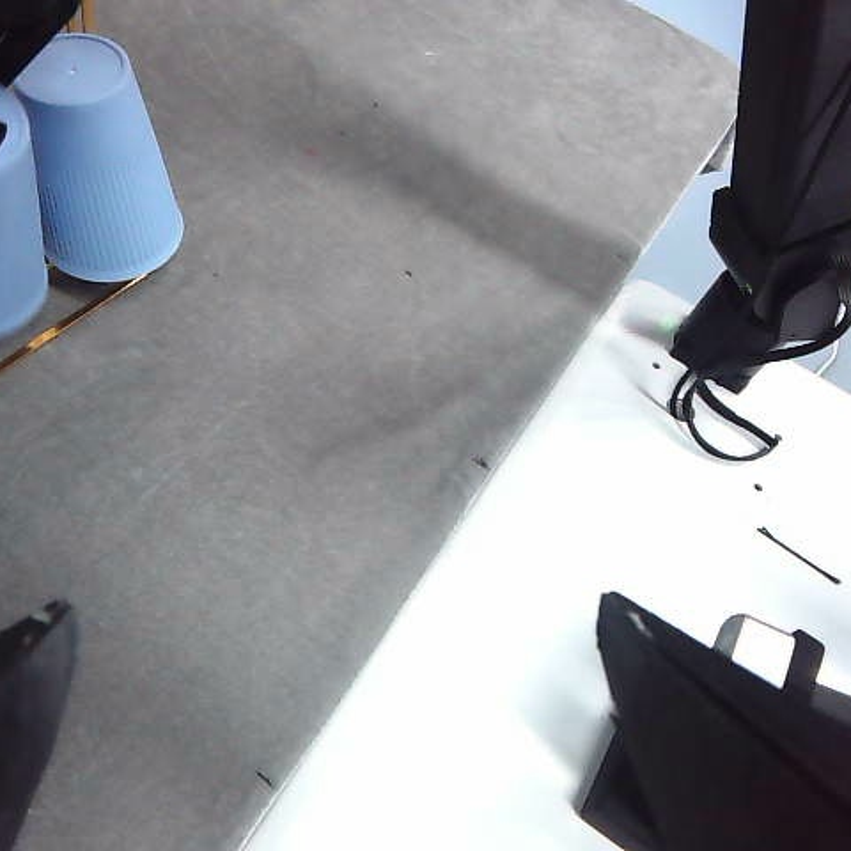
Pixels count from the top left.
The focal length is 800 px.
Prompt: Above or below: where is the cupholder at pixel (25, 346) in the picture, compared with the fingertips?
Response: above

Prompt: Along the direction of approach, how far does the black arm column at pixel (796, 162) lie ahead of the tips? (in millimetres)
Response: 353 millimetres

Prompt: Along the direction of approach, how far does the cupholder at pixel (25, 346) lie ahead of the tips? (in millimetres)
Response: 356 millimetres

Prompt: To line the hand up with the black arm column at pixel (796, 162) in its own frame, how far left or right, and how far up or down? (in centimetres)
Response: right: 24.5 centimetres; up: 5.2 centimetres

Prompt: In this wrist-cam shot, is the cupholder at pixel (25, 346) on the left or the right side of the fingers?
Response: left

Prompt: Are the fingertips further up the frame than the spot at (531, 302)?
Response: no

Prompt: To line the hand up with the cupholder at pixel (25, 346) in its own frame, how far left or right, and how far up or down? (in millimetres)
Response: left: 186 millimetres; down: 51 millimetres

